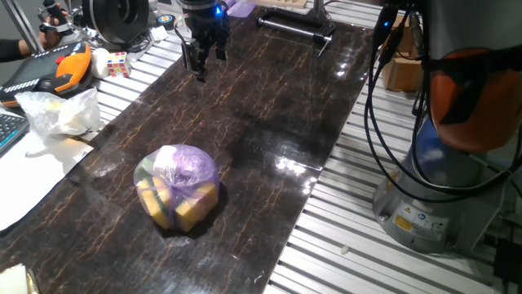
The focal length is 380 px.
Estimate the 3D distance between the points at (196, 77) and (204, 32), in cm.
9.7
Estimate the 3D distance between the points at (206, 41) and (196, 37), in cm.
2.5
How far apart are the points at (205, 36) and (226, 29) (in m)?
0.082
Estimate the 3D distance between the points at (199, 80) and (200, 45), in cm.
7.8
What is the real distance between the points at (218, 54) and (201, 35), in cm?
12.2
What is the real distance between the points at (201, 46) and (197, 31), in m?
0.035
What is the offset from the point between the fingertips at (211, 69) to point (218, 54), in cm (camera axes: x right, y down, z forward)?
1.2, -3.8, 2.1
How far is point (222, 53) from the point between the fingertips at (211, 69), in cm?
4.6
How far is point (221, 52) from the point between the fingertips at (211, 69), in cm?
4.6
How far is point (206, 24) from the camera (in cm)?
71.5
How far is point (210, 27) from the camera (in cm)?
72.1
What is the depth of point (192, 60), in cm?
73.6
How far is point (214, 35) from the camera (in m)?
0.781
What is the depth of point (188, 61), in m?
0.755
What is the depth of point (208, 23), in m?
0.715
